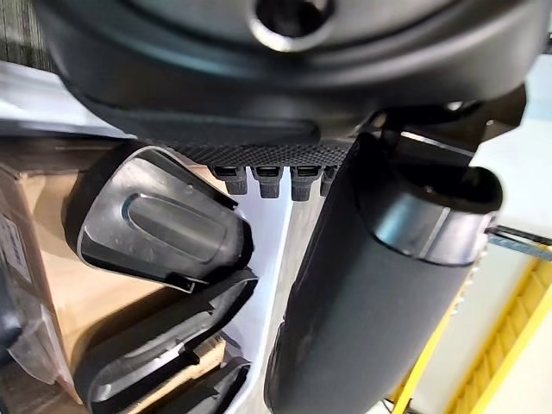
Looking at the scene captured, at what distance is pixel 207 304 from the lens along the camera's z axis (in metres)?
0.39

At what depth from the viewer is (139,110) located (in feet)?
0.19

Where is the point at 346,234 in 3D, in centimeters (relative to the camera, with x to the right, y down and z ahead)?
(1.4, 0.4, 6.4)

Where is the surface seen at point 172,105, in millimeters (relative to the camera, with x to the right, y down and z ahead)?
(-26, -25, 58)

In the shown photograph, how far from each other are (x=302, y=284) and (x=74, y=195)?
273mm

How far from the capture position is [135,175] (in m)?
0.26

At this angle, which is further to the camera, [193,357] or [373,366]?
[193,357]

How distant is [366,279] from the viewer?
64mm

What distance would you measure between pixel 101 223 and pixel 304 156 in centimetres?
25.1

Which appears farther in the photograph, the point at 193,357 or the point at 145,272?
the point at 193,357

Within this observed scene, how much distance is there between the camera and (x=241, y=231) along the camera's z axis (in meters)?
0.43

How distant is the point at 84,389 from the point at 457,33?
0.43 meters

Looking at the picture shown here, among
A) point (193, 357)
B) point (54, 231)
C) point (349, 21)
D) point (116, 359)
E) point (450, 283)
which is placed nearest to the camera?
point (349, 21)

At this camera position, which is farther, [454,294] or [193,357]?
[193,357]

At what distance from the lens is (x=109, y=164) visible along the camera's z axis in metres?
0.25

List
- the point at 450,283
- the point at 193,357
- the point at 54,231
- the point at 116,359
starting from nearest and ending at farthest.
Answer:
the point at 450,283
the point at 54,231
the point at 116,359
the point at 193,357

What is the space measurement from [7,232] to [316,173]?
1.094ft

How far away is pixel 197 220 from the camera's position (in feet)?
1.12

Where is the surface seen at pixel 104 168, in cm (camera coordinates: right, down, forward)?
(-17.8, -4.8, 25.0)

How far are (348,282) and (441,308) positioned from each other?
0.03 metres

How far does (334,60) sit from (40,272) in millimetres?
341

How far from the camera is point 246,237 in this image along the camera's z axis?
0.45 m

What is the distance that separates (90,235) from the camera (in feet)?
0.83
